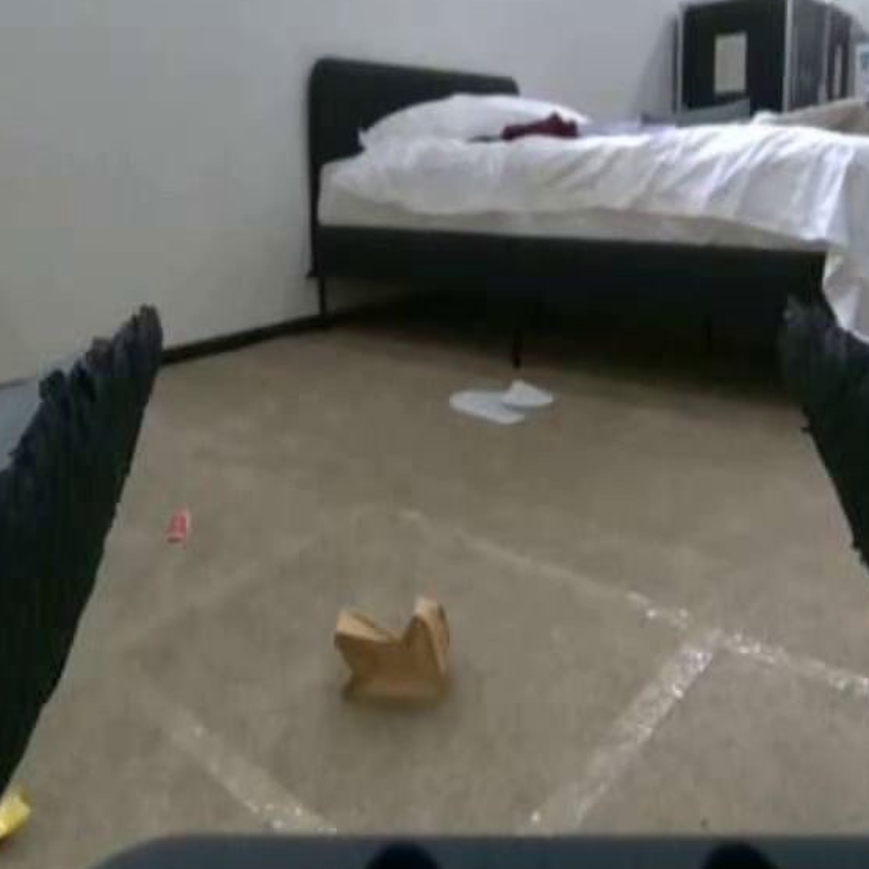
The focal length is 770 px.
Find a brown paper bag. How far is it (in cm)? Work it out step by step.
Pixel: (393, 653)
Edges: (345, 664), (448, 647)
Size in the image = √((448 - 345)² + (664 - 647)²) = 104 px
Physical size ≈ 13.4 cm
Depth = focal length · physical size / size in the image = 770 · 13.4 / 104 = 99.2 cm
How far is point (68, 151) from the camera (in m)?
2.369
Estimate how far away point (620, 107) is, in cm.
492.0
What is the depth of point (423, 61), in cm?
354.5
